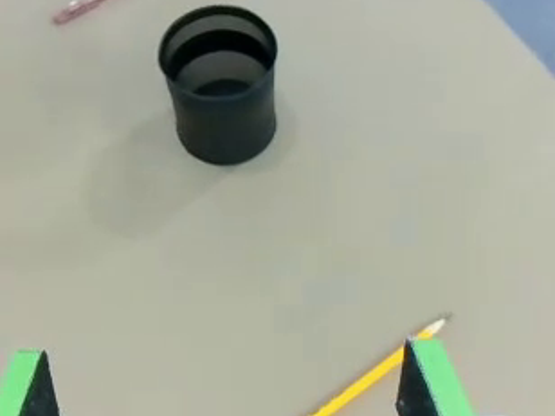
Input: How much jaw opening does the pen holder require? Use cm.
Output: 7.1
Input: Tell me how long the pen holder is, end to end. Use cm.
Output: 12.2
